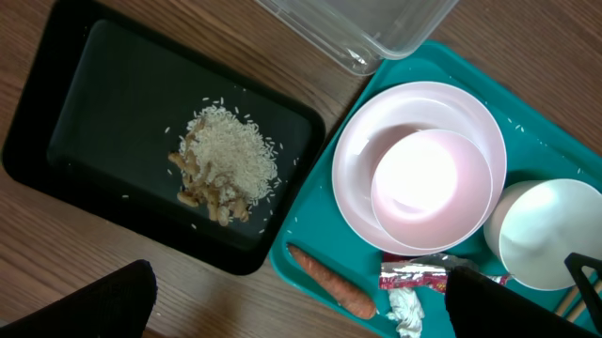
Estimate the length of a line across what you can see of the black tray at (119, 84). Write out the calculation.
Physical size ≈ 19.1 cm
Opposite edges: (123, 225), (197, 53)
Size in the image = √((197 − 123)² + (225 − 53)²) = 187 px
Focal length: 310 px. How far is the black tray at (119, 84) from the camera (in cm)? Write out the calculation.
Depth = focal length × physical size / size in the image = 310 × 19.1 / 187 = 31.7 cm
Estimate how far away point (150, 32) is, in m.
0.305
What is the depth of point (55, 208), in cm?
33.8
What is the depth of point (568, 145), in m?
0.333
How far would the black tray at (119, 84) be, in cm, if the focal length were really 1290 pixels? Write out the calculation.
Depth = focal length × physical size / size in the image = 1290 × 19.1 / 187 = 131.8 cm
